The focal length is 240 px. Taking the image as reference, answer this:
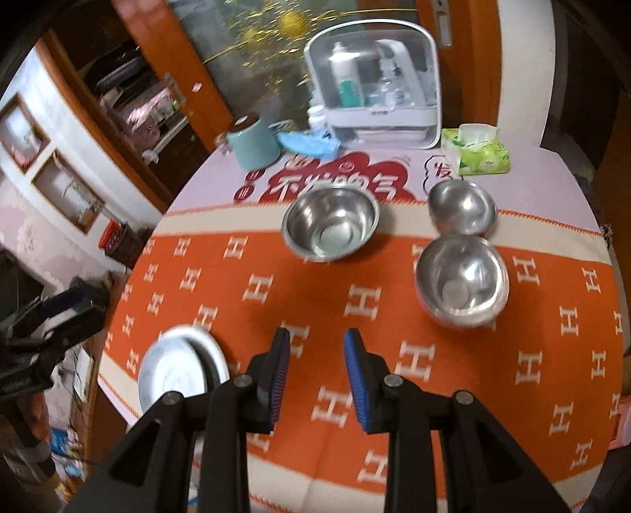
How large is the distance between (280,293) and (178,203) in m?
0.511

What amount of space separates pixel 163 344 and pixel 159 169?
129.4cm

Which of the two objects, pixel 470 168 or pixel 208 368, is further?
pixel 470 168

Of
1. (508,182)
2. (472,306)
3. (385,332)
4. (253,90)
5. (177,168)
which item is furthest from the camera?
(177,168)

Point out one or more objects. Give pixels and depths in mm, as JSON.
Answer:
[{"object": "large steel bowl", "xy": [331, 223], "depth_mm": 409}, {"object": "steel plate", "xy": [178, 367], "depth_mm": 337}, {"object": "green tissue pack", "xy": [479, 152], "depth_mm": 341}, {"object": "pink-sided bowl", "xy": [462, 276], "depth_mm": 266}, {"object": "orange cloth", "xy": [493, 379], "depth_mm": 222}, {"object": "small steel bowl", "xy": [462, 207], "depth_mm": 313}]

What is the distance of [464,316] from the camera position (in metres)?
0.223

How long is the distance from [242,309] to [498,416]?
413 millimetres

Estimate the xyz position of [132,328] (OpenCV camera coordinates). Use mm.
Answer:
(-436, 136, 437)

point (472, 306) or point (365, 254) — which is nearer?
point (472, 306)

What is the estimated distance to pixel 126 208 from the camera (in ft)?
4.278

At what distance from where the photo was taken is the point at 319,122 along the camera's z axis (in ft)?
1.618

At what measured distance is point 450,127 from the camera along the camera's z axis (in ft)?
1.580

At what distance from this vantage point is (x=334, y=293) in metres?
0.349

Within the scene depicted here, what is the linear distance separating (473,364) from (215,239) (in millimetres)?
520

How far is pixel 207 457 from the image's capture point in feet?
0.138

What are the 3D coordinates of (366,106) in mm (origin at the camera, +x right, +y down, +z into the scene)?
(109, -362, 430)

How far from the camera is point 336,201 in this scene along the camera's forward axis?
0.392 metres

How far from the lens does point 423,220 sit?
1.196 ft
